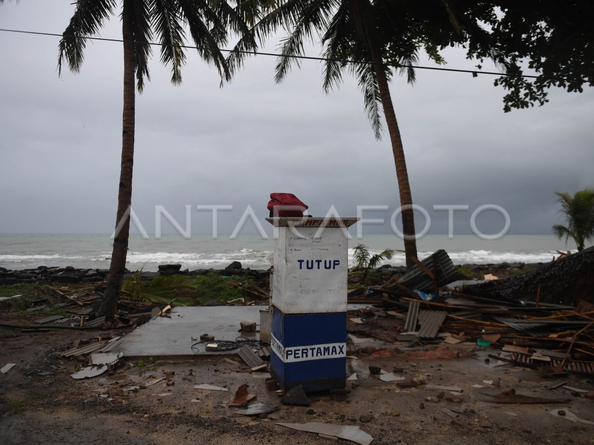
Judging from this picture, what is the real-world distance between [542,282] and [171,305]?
307 inches

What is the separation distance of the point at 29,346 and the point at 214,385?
3.54 metres

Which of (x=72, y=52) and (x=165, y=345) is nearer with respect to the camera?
(x=165, y=345)

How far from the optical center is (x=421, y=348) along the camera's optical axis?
5537mm

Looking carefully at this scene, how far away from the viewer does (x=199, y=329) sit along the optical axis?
6368 millimetres

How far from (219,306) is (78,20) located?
7172 millimetres

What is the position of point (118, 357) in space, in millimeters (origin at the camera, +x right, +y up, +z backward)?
(-2217, -1685, -4868)

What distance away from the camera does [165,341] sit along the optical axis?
5.60 m

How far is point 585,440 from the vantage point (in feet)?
9.72

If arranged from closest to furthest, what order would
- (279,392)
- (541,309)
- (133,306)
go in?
1. (279,392)
2. (541,309)
3. (133,306)

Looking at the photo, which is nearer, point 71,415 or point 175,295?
point 71,415

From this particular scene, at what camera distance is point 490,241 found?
202 ft

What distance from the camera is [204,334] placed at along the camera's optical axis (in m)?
5.97

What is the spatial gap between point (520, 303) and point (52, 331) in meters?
8.42

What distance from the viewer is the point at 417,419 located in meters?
3.36

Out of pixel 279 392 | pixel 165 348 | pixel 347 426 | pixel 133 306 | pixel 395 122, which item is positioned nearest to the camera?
pixel 347 426

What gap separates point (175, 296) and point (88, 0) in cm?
725

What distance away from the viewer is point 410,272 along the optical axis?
8101 mm

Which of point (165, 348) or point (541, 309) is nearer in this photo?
point (165, 348)

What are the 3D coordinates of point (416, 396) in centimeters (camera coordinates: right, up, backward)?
(121, -177, -386)

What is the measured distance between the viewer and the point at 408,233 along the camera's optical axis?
10.3 meters

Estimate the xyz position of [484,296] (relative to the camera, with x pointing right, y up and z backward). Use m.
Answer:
(3.64, -1.44, -7.33)

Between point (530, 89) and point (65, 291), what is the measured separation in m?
15.7
